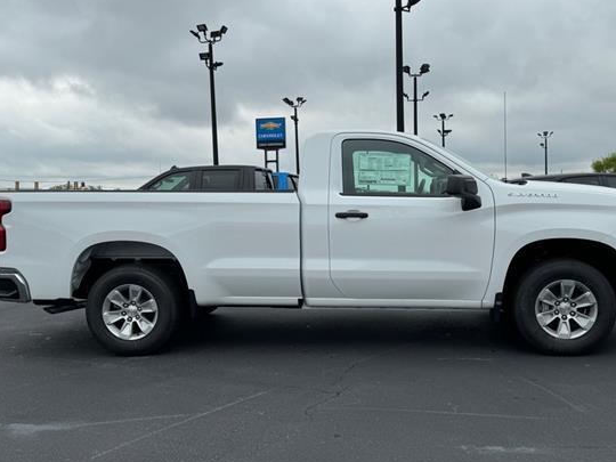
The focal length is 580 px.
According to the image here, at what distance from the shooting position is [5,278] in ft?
18.4

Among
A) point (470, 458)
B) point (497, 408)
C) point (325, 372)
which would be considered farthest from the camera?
point (325, 372)

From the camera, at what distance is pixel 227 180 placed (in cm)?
1095

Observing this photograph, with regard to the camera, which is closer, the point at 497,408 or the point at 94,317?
the point at 497,408

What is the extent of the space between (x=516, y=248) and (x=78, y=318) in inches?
216

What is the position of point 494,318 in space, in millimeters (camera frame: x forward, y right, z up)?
(5246, 1694, -798)

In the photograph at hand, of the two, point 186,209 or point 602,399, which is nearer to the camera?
point 602,399

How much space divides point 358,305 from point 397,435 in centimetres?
186

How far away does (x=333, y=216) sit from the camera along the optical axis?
5269mm

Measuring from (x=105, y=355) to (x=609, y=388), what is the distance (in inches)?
176

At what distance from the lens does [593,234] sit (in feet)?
16.5

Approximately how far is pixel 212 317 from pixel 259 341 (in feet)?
4.62

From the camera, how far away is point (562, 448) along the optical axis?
11.0 ft

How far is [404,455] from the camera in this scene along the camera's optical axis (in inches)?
131

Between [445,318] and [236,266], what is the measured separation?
2859mm

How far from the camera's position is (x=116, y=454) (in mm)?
3479

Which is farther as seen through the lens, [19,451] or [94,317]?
[94,317]

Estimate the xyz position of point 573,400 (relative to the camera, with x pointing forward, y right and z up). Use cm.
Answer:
(410, 189, -121)

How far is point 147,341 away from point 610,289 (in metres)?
4.25

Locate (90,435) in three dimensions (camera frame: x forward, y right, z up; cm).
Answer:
(378, -139, -131)

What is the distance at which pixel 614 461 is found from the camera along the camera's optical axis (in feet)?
10.4

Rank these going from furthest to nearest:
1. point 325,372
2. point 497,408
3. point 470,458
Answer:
point 325,372 → point 497,408 → point 470,458

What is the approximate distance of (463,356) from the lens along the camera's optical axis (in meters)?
5.31
